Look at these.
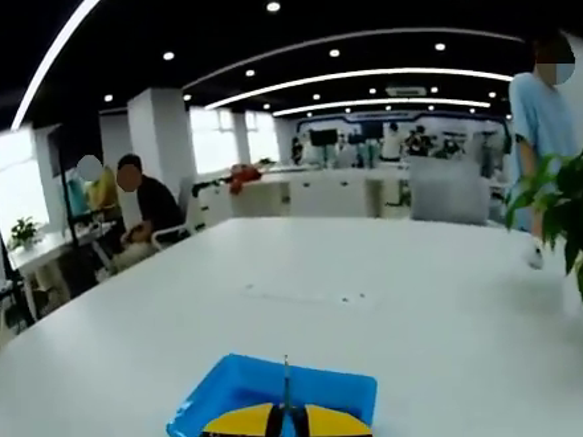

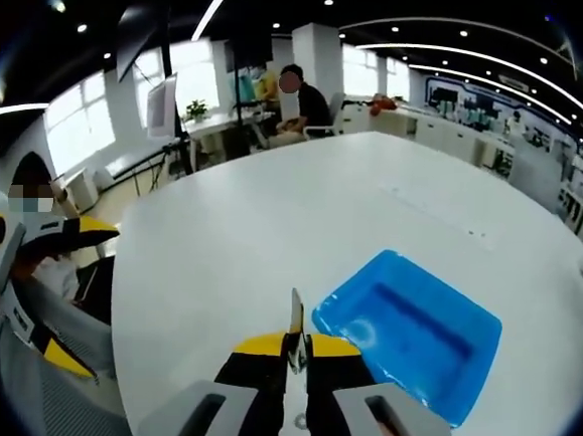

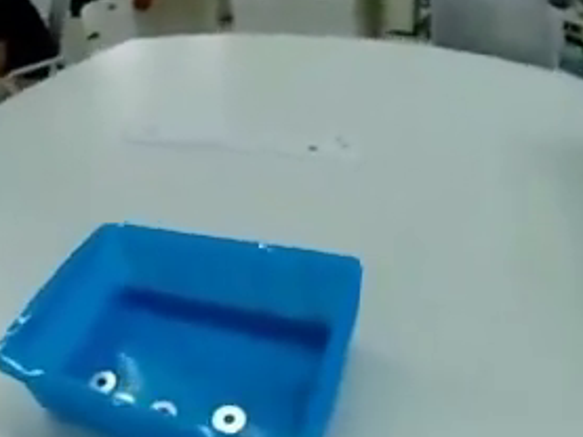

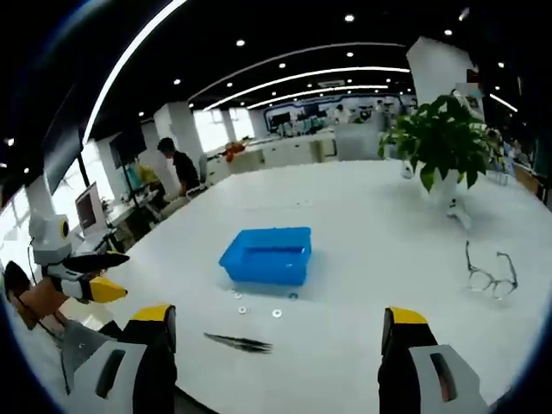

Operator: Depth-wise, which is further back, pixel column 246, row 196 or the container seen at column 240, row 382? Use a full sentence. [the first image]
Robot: Checking pixel column 246, row 196 against the container seen at column 240, row 382, the farther from the camera turns out to be pixel column 246, row 196.
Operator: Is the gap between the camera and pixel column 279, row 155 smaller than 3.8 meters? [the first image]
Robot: No
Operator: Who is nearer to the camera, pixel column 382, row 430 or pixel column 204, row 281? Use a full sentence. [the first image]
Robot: Depth-wise, of pixel column 382, row 430 and pixel column 204, row 281, the nearer is pixel column 382, row 430.
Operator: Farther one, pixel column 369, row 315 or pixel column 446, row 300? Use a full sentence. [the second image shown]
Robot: Of pixel column 369, row 315 and pixel column 446, row 300, the one farther from the camera is pixel column 369, row 315.
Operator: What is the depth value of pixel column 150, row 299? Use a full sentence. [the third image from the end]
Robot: The distance from the camera to pixel column 150, row 299 is 0.24 meters.
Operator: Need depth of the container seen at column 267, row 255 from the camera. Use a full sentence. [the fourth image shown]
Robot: From where the picture was taken, the container seen at column 267, row 255 is about 0.41 meters away.
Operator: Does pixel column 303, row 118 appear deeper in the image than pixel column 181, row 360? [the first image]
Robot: Yes
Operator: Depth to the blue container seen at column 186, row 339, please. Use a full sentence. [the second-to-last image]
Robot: The z-distance from the camera to the blue container seen at column 186, row 339 is 0.25 meters.
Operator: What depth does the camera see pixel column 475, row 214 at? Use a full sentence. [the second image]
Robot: The depth of pixel column 475, row 214 is 0.35 meters.
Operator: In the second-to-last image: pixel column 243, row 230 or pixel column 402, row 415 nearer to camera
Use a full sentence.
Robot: Comparing how far pixel column 243, row 230 and pixel column 402, row 415 are from the camera, the nearer is pixel column 402, row 415.
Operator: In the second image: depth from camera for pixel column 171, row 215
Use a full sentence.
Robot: Pixel column 171, row 215 lies at roughly 0.43 meters from the camera.
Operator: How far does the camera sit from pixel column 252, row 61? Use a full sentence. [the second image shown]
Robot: Pixel column 252, row 61 is at a depth of 1.28 meters.
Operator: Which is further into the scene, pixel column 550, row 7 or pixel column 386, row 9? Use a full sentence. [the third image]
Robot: Between pixel column 550, row 7 and pixel column 386, row 9, the more distant from the lens is pixel column 386, row 9.
